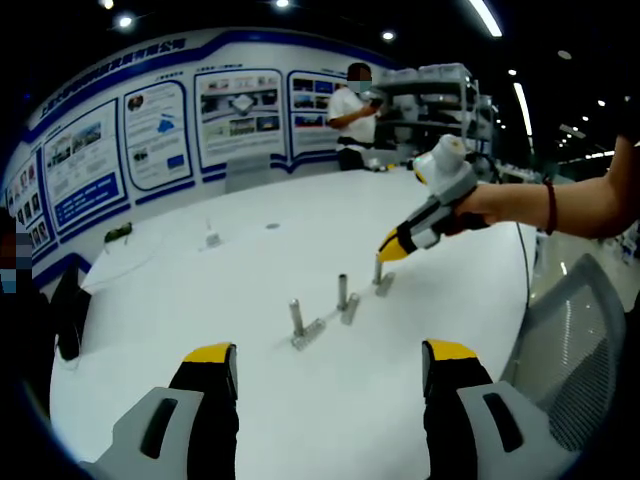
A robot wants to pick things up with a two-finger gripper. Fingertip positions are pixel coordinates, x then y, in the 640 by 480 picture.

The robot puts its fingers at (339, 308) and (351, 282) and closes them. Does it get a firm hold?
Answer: Yes

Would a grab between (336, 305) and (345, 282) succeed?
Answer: Yes

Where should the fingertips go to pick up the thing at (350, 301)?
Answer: [[330, 300], [356, 290]]

